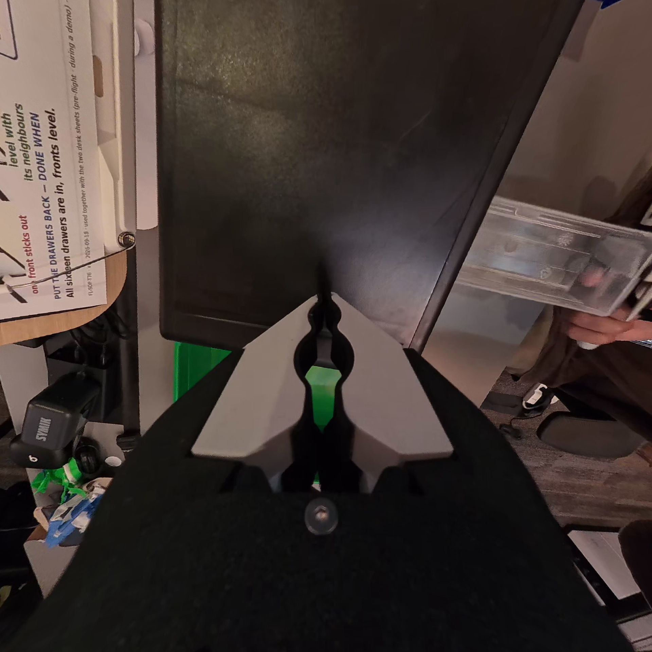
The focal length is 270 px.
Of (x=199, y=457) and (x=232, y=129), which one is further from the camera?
(x=232, y=129)

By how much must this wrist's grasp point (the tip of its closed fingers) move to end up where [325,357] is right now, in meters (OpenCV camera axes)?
(0.000, 0.033, 0.012)

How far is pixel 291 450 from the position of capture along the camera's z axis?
7.0cm

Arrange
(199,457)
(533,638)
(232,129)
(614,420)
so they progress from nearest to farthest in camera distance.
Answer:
(533,638) → (199,457) → (232,129) → (614,420)

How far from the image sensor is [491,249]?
0.675 ft

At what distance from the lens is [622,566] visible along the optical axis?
5.983 ft

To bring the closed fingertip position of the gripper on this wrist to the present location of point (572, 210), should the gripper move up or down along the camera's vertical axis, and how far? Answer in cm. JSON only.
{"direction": "up", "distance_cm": 13.8}

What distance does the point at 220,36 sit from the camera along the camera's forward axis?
0.10 m

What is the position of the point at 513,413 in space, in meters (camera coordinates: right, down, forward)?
(0.968, 0.453, 1.412)

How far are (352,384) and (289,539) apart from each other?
4.3 centimetres

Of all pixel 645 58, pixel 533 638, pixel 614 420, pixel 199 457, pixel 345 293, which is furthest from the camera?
pixel 614 420

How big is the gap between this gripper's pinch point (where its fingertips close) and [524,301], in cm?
40.1

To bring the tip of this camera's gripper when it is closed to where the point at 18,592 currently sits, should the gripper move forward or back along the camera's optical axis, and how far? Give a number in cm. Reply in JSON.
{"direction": "forward", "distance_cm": 50.7}

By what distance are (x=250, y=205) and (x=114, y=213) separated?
132 millimetres

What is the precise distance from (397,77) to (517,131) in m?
0.06

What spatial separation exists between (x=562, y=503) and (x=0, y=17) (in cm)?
290.9

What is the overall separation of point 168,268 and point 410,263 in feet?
0.41

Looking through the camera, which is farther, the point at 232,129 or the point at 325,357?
the point at 325,357

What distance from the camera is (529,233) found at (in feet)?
0.62

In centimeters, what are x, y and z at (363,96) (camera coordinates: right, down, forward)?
(1.6, -9.6, 11.5)

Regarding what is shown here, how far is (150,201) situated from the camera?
0.30 m

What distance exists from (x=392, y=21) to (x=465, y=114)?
4.6 centimetres

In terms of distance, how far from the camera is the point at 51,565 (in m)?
0.56

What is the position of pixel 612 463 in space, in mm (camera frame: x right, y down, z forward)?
(1839, 881, 1758)

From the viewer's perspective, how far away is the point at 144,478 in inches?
2.33

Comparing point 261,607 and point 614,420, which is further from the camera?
point 614,420

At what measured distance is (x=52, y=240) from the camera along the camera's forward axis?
0.18m
